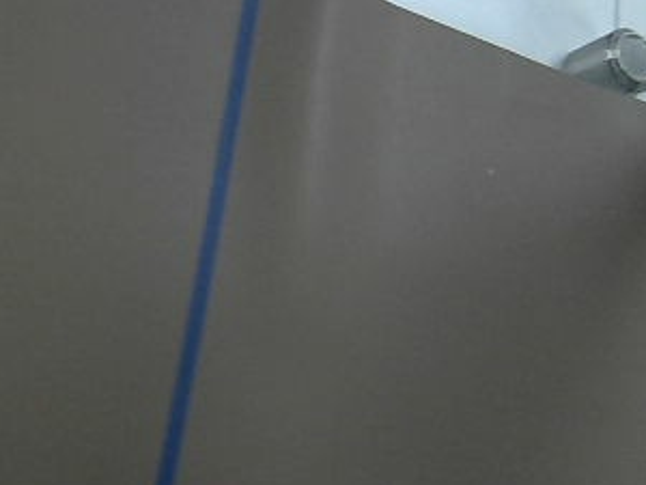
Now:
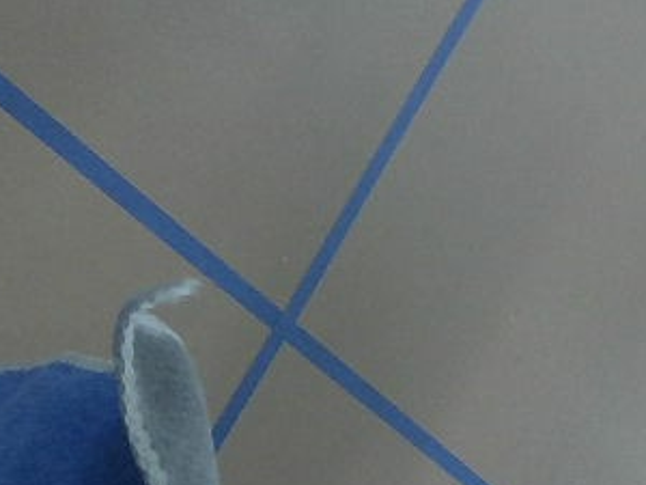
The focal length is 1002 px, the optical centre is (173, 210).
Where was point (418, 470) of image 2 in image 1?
out of view
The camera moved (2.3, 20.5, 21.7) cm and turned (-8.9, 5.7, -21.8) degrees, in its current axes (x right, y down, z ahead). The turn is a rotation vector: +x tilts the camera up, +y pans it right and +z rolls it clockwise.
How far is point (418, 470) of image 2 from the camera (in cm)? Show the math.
In image 1: out of view, so can't triangulate
Depth by eye ≈ 55.5 cm
